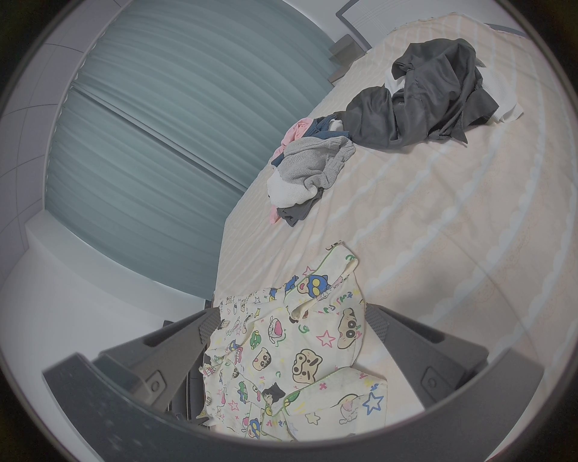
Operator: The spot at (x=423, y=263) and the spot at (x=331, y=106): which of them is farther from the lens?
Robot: The spot at (x=331, y=106).
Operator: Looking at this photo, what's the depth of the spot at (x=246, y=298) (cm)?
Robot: 42.1cm.
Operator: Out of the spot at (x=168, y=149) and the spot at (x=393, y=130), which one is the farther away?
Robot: The spot at (x=168, y=149).
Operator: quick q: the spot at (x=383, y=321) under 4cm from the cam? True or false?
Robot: False.
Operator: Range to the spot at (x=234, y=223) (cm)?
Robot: 95.7cm.
